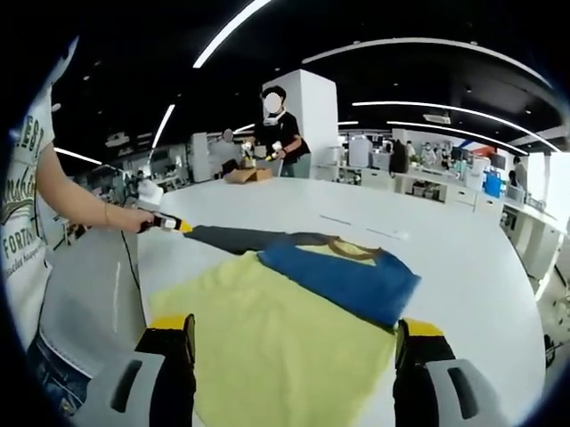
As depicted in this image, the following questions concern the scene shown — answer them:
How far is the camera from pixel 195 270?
36.1 centimetres

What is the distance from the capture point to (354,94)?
3.558 meters

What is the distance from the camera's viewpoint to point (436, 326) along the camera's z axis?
193 mm

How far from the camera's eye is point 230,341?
0.210 meters

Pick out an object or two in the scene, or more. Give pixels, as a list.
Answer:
- white tabletop [463, 268]

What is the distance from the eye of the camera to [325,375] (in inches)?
6.40

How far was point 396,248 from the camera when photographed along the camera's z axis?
410 millimetres

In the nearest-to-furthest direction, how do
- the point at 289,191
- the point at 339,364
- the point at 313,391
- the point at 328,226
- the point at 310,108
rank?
the point at 313,391
the point at 339,364
the point at 328,226
the point at 289,191
the point at 310,108

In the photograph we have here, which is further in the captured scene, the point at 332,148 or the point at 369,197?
the point at 332,148

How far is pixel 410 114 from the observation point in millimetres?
4168

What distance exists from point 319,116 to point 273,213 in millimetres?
2712

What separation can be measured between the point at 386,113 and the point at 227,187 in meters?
5.839

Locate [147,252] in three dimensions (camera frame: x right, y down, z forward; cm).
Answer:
(-43.1, 6.4, 43.7)

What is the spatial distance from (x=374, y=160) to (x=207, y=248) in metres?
2.370

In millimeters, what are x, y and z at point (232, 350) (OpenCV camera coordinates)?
(-77, 152, 197)

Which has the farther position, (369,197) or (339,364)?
(369,197)

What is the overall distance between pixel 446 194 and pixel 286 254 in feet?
7.146

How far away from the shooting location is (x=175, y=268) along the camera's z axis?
1.205 ft
